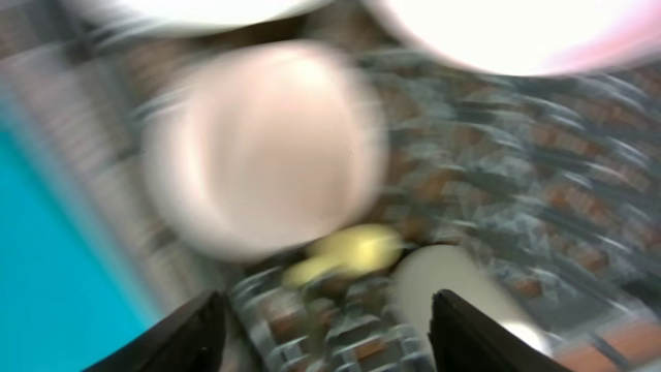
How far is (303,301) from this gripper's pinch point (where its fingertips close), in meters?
0.204

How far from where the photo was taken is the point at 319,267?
0.281 metres

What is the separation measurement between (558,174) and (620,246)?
9.3 centimetres

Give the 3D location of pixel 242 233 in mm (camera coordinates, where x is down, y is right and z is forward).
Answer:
(24, -42, 165)

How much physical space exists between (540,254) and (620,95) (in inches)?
5.70

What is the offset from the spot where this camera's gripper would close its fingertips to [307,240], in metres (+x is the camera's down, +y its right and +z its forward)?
(-0.005, -0.011, 0.084)

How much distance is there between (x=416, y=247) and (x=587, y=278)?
0.163 m

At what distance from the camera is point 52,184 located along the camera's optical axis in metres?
0.249

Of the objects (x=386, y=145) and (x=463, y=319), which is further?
(x=386, y=145)

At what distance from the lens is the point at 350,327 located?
298mm

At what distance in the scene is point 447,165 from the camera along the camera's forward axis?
0.902 ft

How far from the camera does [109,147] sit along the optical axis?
24.9 centimetres

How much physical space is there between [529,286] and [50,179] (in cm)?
41.0

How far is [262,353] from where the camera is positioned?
0.292 meters

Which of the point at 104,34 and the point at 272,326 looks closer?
the point at 104,34

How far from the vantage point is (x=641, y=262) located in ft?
0.968

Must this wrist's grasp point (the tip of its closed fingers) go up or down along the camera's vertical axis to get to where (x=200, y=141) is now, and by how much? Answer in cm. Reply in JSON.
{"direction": "up", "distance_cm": 5.5}

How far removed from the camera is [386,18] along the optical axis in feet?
0.792

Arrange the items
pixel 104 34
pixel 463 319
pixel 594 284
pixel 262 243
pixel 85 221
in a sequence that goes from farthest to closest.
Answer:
1. pixel 594 284
2. pixel 85 221
3. pixel 104 34
4. pixel 262 243
5. pixel 463 319

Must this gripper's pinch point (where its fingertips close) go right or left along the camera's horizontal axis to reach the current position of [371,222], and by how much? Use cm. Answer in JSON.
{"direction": "right", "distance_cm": 3.7}

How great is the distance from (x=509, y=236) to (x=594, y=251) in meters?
0.082

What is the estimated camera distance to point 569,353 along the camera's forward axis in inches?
10.04

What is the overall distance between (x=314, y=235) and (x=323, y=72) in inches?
3.22

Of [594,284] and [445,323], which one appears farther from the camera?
[594,284]

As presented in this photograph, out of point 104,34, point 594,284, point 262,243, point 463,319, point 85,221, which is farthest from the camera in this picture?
point 594,284

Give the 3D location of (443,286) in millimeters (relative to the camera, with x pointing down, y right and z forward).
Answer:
(69, 78, 226)

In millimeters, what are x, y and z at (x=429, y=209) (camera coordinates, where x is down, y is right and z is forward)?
(21, 86, 284)
